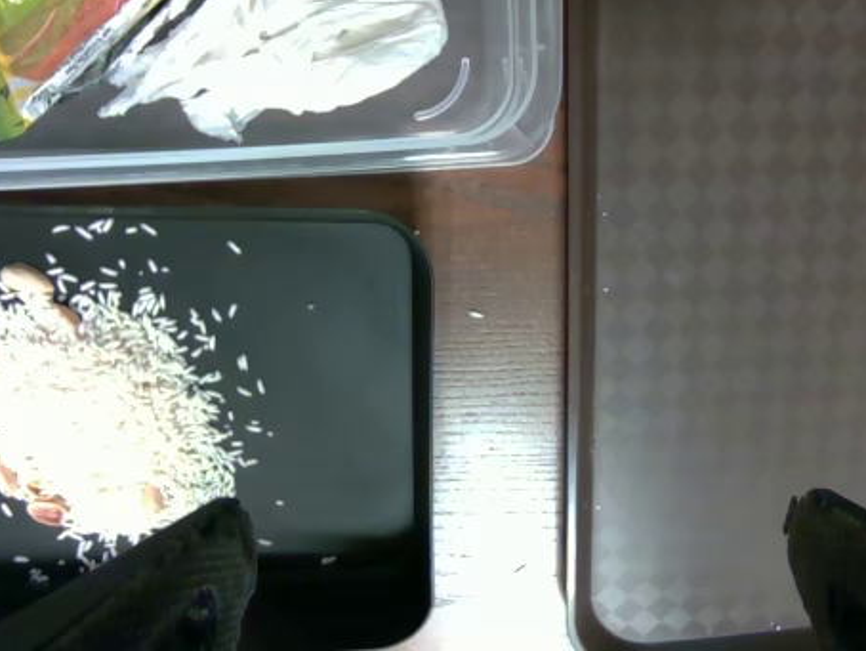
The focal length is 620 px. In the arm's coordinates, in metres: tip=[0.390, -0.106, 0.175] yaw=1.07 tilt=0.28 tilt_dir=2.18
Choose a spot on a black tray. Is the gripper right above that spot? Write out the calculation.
Black tray: at (327, 281)
Going straight down, the gripper lands at: (461, 300)
Offset right in the image ≈ -0.056 m
Offset up in the image ≈ 0.009 m
Image right, in the arm's axes = (cos(yaw), sin(yaw)) = (cos(1.07), sin(1.07)) = (0.480, 0.877)
Image up, in the arm's axes = (-sin(yaw), cos(yaw)) = (-0.877, 0.480)
Move = offset right · image right + offset up · image up = -0.056 · (0.480, 0.877) + 0.009 · (-0.877, 0.480) = (-0.035, -0.045) m
New position = tip + move = (0.390, -0.106) + (-0.035, -0.045) = (0.355, -0.151) m
Distance to move = √((-0.035)² + (-0.045)²) = 0.057 m
Lined up (within 0.02 m)? 0.057 ≥ 0.02, so no
